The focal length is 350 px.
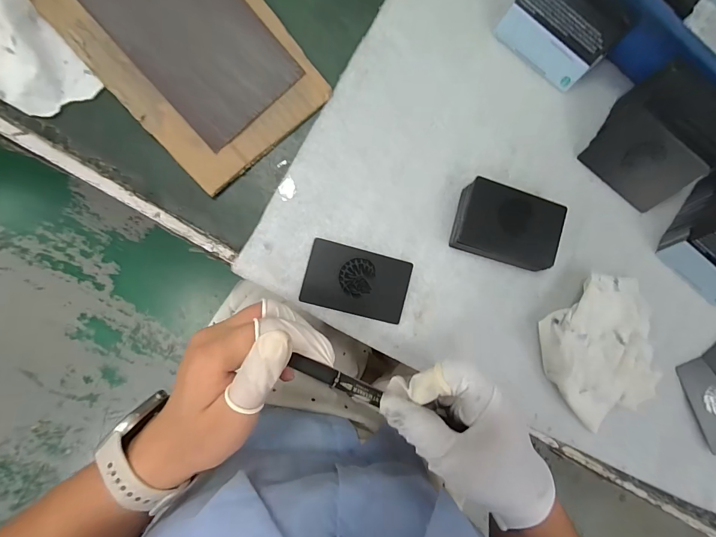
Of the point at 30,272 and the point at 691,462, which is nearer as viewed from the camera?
the point at 691,462

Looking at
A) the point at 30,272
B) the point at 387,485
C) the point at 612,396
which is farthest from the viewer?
the point at 30,272

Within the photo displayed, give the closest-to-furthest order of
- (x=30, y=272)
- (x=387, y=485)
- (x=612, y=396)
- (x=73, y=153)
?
(x=387, y=485)
(x=73, y=153)
(x=612, y=396)
(x=30, y=272)

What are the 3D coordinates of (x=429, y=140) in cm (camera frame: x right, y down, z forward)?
(6.2, -11.0, 29.4)

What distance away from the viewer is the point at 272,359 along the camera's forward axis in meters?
0.174

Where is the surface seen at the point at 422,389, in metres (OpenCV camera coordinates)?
(0.040, 0.074, 0.208)

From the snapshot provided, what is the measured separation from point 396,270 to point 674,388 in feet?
0.951

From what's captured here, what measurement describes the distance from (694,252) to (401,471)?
1.040ft

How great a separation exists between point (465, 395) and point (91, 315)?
1.099m

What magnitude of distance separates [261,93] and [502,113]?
206mm

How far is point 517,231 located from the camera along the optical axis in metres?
0.282

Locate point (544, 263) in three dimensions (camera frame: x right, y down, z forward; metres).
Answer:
(0.158, -0.004, 0.285)

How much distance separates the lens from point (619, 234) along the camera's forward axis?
1.013 ft

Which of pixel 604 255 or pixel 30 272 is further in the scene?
pixel 30 272

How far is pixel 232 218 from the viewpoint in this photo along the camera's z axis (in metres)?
0.279

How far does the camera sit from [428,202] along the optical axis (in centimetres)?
29.4

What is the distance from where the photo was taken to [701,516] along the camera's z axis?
1.031ft

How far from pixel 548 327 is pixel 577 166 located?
14.8cm

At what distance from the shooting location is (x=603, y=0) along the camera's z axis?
0.859 ft

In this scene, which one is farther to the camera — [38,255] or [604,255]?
[38,255]

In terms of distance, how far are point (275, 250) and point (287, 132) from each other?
0.315ft

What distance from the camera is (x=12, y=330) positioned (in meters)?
0.955

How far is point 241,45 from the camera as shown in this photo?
10.75 inches
